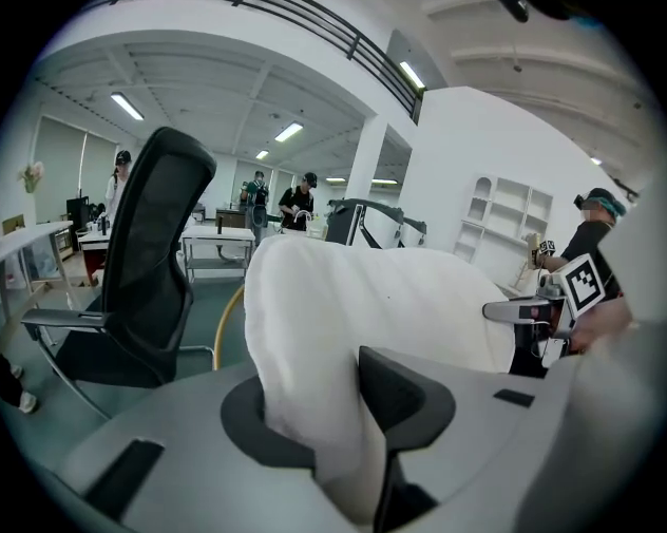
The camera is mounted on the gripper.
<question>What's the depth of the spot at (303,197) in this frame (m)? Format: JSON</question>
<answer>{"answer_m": 2.22}</answer>
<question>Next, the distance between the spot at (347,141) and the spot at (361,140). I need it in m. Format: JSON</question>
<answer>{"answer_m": 1.35}</answer>
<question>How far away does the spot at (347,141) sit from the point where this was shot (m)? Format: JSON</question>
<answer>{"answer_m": 2.84}</answer>
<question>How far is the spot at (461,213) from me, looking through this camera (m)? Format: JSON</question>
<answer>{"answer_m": 1.64}</answer>
